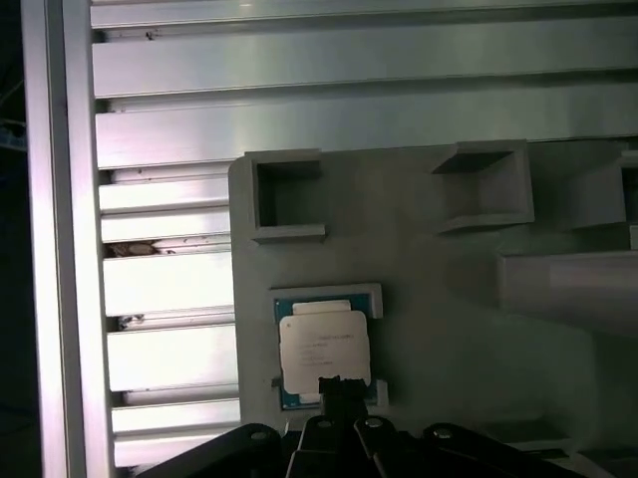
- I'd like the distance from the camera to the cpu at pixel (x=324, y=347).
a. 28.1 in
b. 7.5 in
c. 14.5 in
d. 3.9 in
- b. 7.5 in
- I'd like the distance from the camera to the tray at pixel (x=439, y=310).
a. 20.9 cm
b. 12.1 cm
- a. 20.9 cm
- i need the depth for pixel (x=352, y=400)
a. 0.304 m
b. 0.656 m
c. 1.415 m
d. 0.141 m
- d. 0.141 m
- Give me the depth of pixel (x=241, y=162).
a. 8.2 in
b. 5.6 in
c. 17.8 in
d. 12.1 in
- a. 8.2 in
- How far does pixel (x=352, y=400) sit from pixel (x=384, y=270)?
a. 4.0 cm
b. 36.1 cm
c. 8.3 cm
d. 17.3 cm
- c. 8.3 cm
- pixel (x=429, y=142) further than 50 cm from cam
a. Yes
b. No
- b. No
